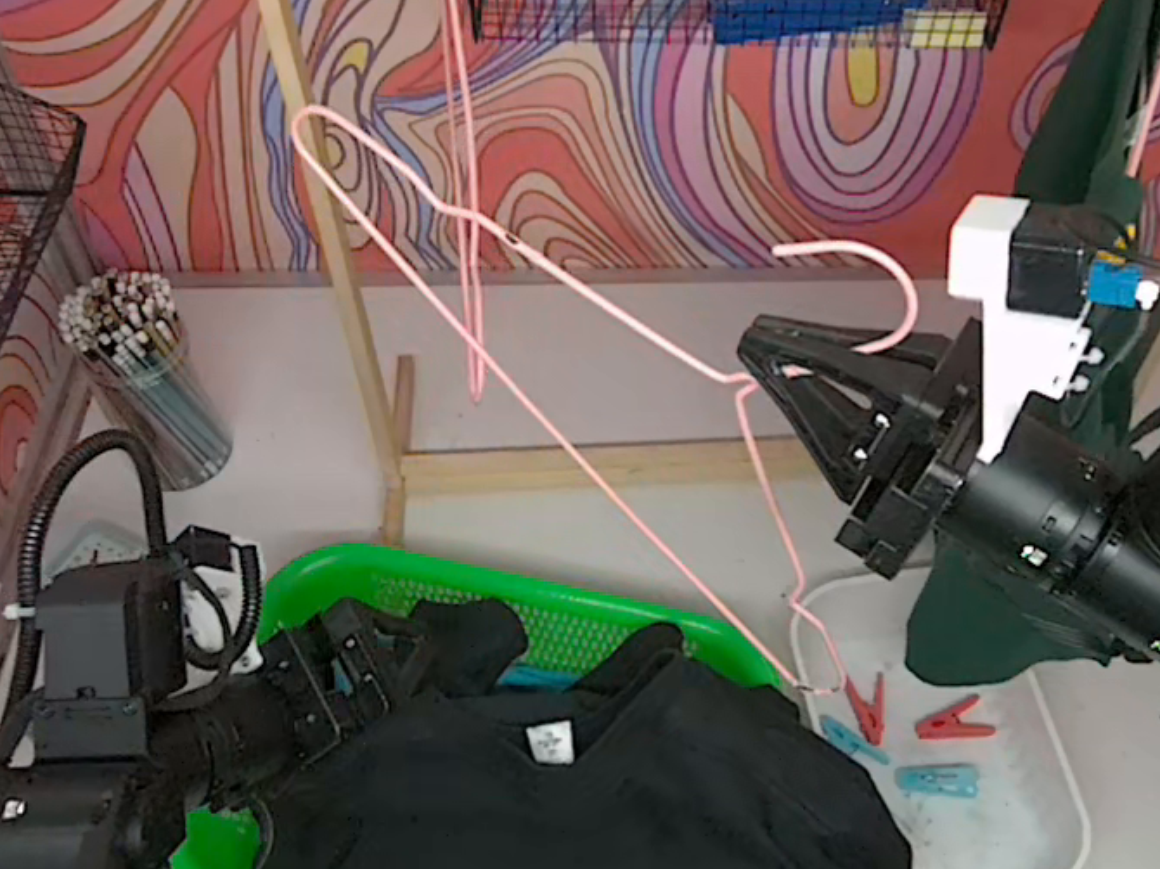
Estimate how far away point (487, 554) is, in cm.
102.6
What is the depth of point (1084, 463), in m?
0.48
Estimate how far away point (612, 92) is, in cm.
112.5
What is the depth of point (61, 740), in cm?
56.5
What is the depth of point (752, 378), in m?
0.53
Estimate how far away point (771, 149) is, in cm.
116.9
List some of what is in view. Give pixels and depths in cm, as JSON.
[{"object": "blue item in basket", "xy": [788, 0], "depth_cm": 83.6}]
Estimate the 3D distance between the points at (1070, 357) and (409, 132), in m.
0.81
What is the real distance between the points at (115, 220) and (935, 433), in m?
0.96
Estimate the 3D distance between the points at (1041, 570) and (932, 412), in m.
0.07
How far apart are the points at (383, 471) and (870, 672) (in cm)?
41.9
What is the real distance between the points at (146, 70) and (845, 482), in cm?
83.4
